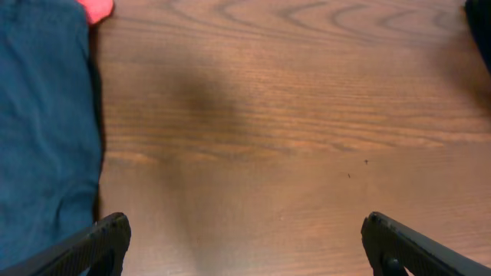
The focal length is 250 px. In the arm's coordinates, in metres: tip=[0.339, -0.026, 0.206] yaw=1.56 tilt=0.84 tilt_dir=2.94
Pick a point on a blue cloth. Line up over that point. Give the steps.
Blue cloth: pixel (50, 137)
Spot straight below the gripper: (208, 230)
Error right in the picture ≈ -0.180 m
Error up in the picture ≈ 0.094 m
Picture right, in the arm's axes = (cos(yaw), sin(yaw)) = (cos(1.56), sin(1.56)) = (0.011, 1.000)
Picture up, in the arm's axes = (-sin(yaw), cos(yaw)) = (-1.000, 0.011)
Move = error right * picture right + error up * picture up = -0.180 * (0.011, 1.000) + 0.094 * (-1.000, 0.011) = (-0.096, -0.179) m
New position = tip + move = (0.339, -0.026) + (-0.096, -0.179) = (0.243, -0.205) m
Distance to move = sqrt((-0.096)^2 + (-0.179)^2) = 0.203 m
Lined up before moving (within 0.02 m)? 0.203 >= 0.02, so no
